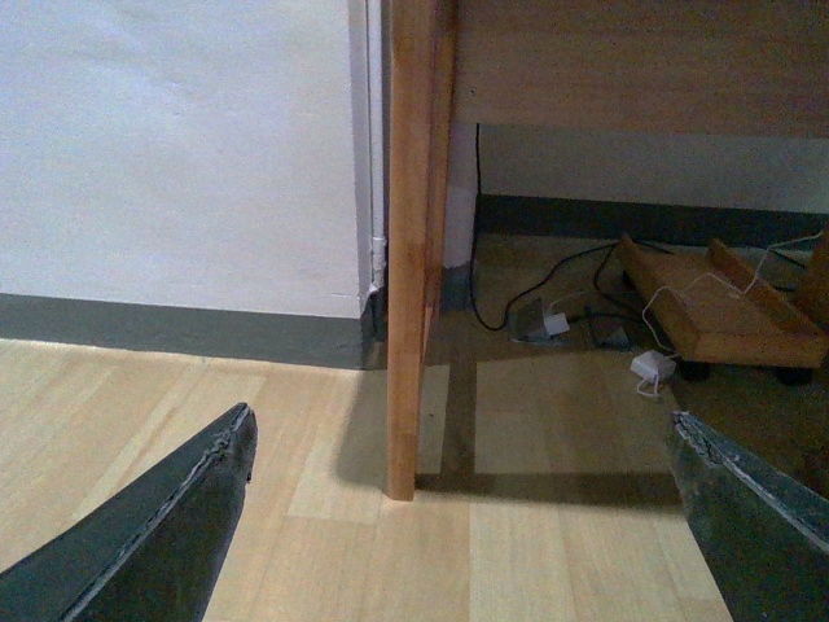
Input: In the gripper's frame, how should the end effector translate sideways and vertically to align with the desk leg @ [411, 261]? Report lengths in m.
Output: left: 0.011, down: 0.133
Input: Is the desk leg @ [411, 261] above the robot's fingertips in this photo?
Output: yes
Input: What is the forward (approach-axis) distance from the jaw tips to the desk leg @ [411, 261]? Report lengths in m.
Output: 0.383
